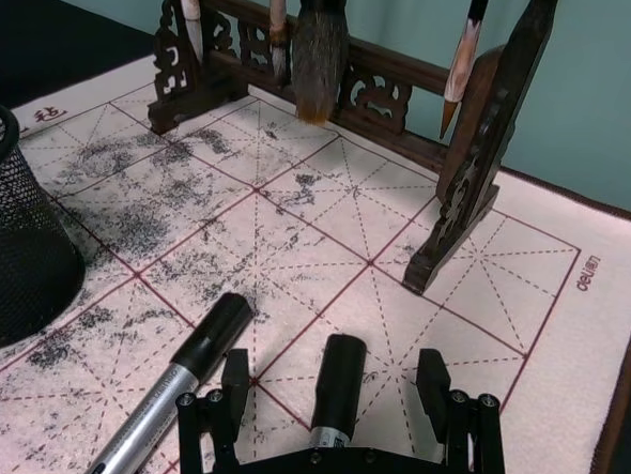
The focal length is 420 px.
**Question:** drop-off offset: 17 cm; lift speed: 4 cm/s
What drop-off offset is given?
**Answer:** The drop-off offset is 17 cm.

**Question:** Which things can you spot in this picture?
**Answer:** markers, brushes, wooden rack, black mesh cup, gridded mat, gripper

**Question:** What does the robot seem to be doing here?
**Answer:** picking up a marker

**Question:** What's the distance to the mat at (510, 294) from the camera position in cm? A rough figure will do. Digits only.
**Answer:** 25

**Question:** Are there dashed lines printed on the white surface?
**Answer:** Yes, dashed lines are printed across it.

